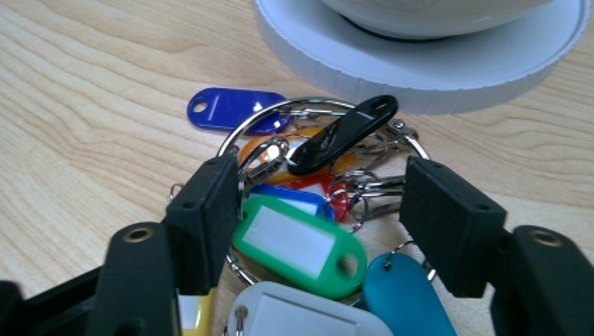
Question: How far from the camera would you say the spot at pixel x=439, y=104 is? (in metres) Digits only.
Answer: 0.128

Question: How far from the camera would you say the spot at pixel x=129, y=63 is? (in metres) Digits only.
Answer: 0.155

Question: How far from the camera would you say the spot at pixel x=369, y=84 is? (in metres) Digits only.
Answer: 0.127

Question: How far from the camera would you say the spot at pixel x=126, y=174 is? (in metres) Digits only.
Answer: 0.125

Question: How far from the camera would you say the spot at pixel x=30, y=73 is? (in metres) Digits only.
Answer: 0.155

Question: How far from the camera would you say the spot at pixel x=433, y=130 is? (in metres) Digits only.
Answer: 0.130

